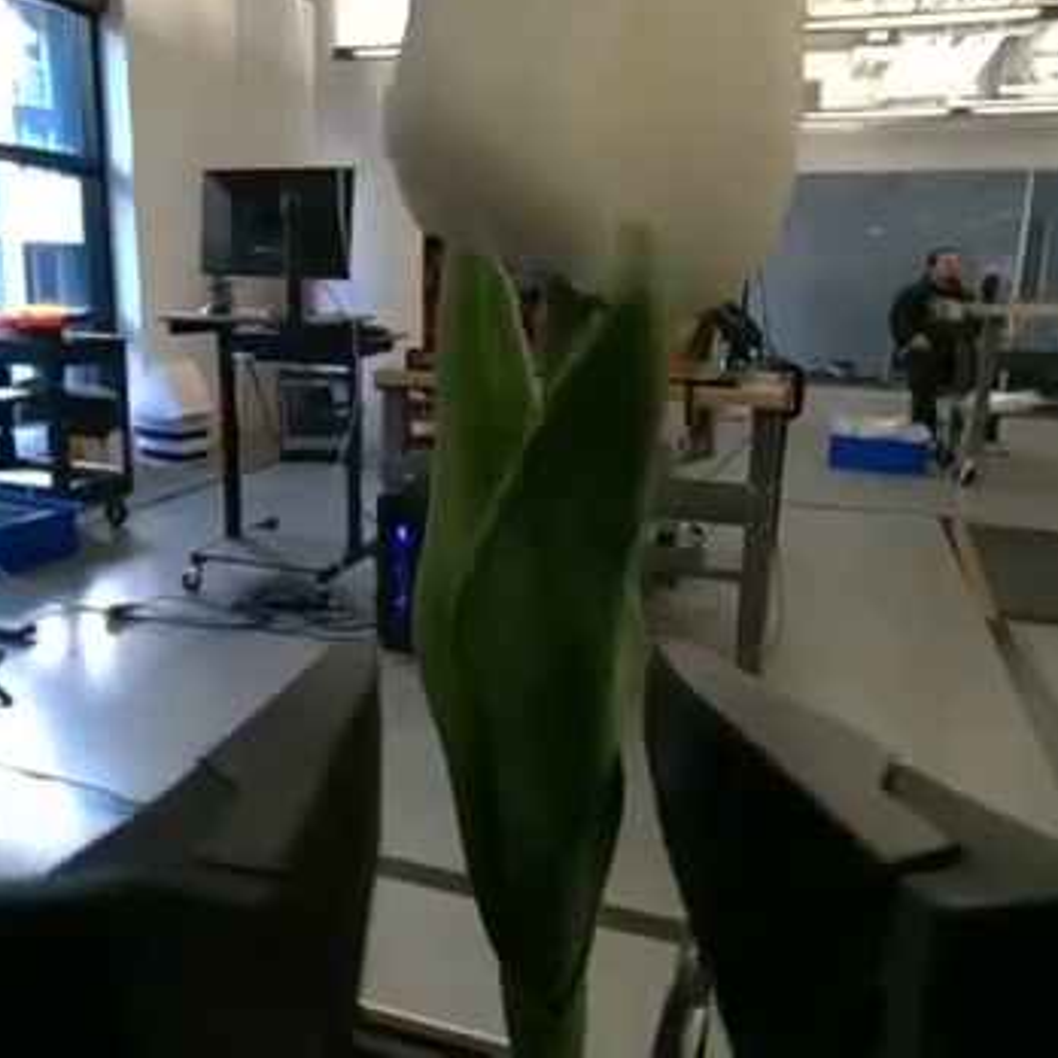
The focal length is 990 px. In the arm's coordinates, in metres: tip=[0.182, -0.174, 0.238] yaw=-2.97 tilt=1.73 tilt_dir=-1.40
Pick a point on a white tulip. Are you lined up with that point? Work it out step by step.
White tulip: at (597, 80)
Where the gripper would land if it went straight down: (538, 682)
Error right in the picture ≈ 0.003 m
Error up in the picture ≈ -0.006 m, ignoring height (the point only appears above the landing spot because of the viewpoint)
Picture right, in the arm's axes = (cos(yaw), sin(yaw)) = (cos(-2.97), sin(-2.97)) = (-0.985, -0.171)
Picture up, in the arm's axes = (-sin(yaw), cos(yaw)) = (0.171, -0.985)
Move = error right × picture right + error up × picture up = 0.003 × (-0.985, -0.171) + (-0.006) × (0.171, -0.985) = (-0.004, 0.005) m
New position = tip + move = (0.182, -0.174) + (-0.004, 0.005) = (0.178, -0.169) m
Length of the move = √((-0.004)² + 0.005²) = 0.006 m
Lined up (within 0.02 m)? 0.006 < 0.02, so yes
